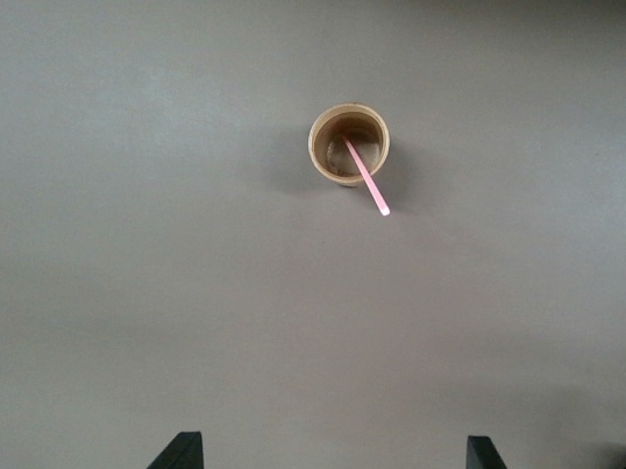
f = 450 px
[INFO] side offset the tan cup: 1 millimetre to the right.
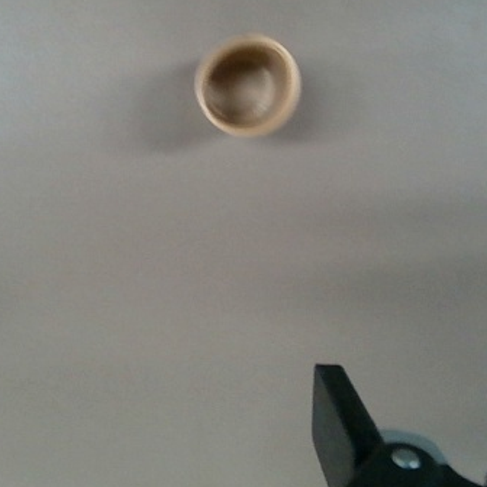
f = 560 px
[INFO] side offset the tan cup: 73 millimetres to the right.
